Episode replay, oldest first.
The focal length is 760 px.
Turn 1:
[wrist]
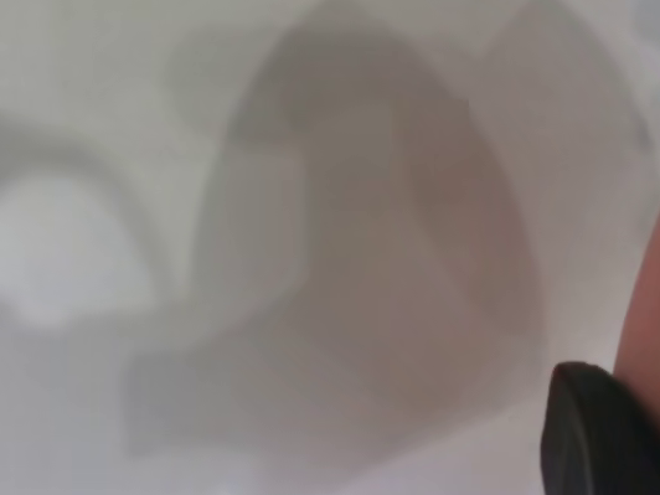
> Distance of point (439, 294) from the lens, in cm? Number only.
23.6
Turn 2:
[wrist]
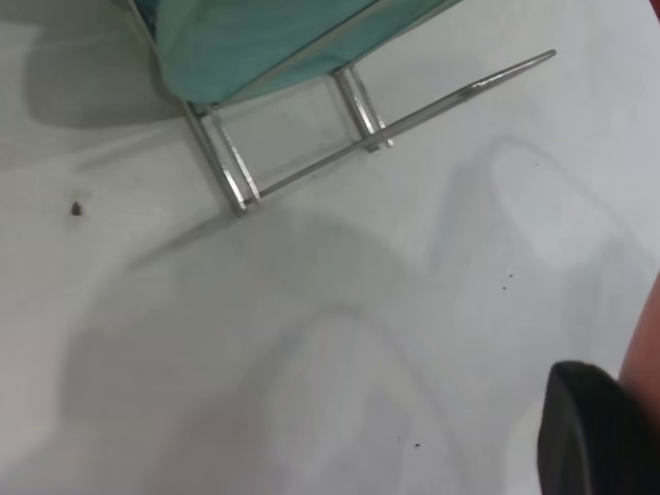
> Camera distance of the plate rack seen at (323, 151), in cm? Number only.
31.2
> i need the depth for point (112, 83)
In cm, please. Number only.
25.7
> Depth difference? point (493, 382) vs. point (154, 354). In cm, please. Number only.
10.5
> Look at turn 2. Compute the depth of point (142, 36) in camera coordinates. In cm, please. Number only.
26.9
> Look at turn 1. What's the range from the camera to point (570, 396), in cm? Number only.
11.4
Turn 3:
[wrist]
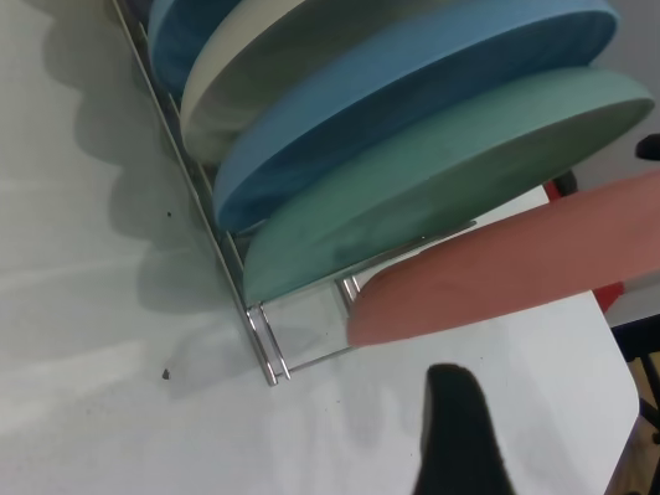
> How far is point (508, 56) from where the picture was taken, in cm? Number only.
27.2
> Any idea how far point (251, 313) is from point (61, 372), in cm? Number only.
10.2
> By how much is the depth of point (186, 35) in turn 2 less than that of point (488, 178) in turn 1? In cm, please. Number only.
5.5
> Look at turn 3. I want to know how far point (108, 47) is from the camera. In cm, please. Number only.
36.3
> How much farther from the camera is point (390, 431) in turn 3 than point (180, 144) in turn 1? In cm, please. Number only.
23.3
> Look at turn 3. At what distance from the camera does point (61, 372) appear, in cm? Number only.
28.6
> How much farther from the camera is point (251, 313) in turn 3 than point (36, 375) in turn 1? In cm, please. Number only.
19.9
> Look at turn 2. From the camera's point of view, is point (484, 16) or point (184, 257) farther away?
point (484, 16)
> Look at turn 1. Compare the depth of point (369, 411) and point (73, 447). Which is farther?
point (369, 411)
